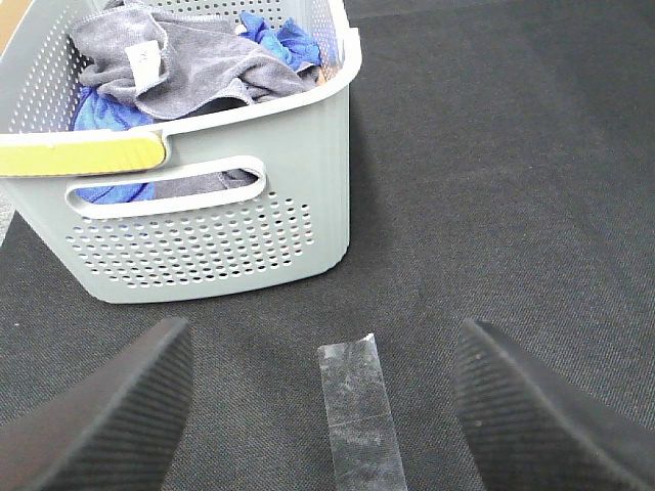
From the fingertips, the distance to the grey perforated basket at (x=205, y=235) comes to 0.243m.
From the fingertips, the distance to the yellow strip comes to 0.203m.
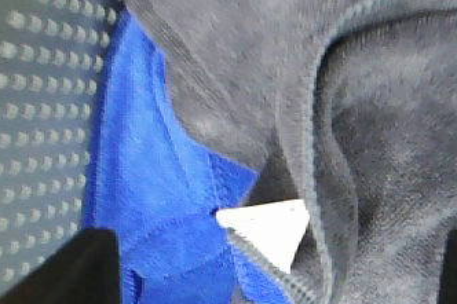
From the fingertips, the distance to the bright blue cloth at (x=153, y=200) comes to 0.188m.
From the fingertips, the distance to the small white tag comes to 0.077m.
